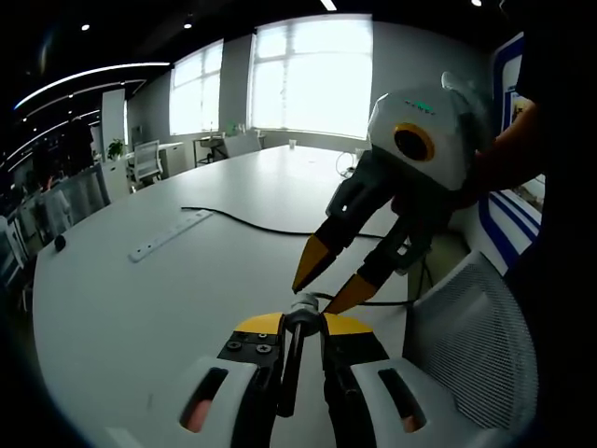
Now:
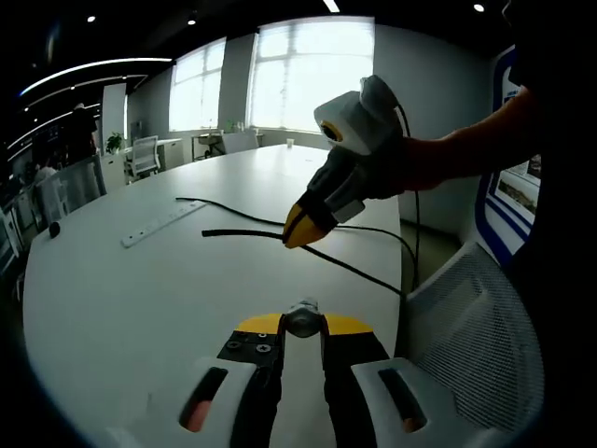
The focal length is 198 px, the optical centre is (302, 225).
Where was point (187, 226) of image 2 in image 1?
[194, 237]
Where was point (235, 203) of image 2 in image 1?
[241, 211]
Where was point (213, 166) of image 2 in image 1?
[216, 171]
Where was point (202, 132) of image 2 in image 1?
[204, 134]
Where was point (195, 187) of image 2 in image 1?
[200, 194]
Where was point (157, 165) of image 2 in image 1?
[159, 170]
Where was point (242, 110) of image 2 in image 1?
[243, 112]
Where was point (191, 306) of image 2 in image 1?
[206, 321]
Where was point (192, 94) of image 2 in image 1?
[192, 97]
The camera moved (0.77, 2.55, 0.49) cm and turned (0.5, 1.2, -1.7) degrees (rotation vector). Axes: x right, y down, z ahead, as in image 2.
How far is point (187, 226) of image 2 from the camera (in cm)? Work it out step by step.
In image 1: (194, 237)
Lens distortion: too large to triangulate
Depth: about 44.9 cm
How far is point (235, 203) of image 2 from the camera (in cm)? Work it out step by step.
In image 1: (241, 211)
Lens distortion: small
Without the rotation = (241, 211) rotated by (-0.5, -1.2, 1.7) degrees = (237, 211)
Shift in y = 211 - 203 = 8 px, too small to triangulate
Depth: about 59.0 cm
